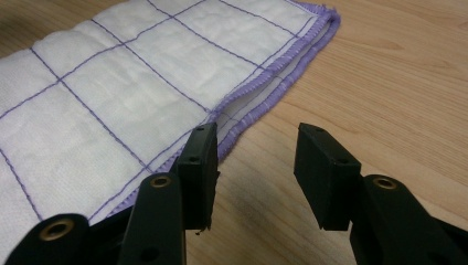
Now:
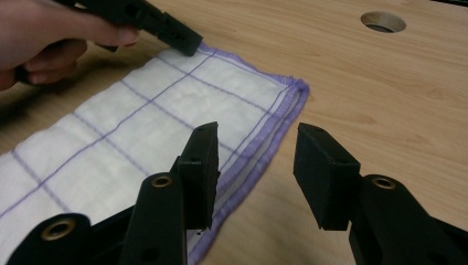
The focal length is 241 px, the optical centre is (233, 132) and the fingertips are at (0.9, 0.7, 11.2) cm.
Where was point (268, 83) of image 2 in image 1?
[298, 10]
